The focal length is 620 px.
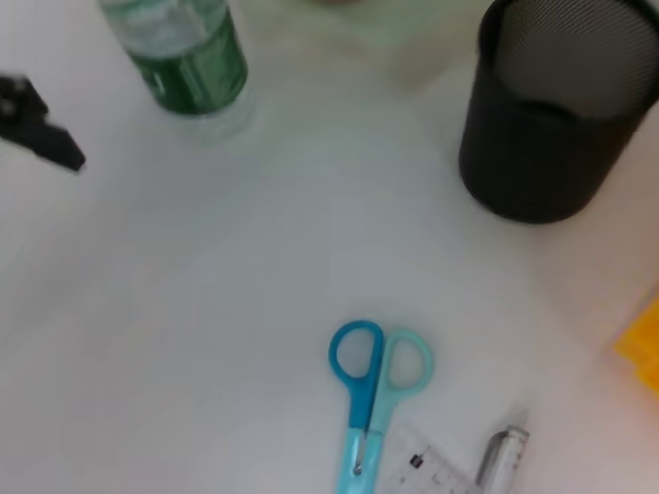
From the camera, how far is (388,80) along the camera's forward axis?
385 millimetres

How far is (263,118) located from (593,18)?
18.8 centimetres

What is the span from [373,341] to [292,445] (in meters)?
0.064

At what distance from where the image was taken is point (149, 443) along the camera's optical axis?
0.305 meters

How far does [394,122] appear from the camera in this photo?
372mm

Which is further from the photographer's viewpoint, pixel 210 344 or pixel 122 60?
pixel 122 60

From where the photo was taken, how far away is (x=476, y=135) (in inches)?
12.09

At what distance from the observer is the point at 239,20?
414mm

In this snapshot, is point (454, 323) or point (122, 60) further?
point (122, 60)

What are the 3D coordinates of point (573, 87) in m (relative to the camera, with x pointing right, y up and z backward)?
(0.122, 0.083, -0.325)

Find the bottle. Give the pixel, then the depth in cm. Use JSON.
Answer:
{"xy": [186, 57], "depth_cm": 31.1}

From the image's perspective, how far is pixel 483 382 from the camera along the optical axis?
12.04 inches

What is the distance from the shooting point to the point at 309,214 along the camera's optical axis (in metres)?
0.350

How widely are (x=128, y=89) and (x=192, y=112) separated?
2.99 inches

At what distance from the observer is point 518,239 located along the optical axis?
1.101ft

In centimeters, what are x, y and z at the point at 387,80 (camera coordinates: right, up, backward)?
(3.2, 10.4, -38.5)

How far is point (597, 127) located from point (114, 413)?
0.258 metres
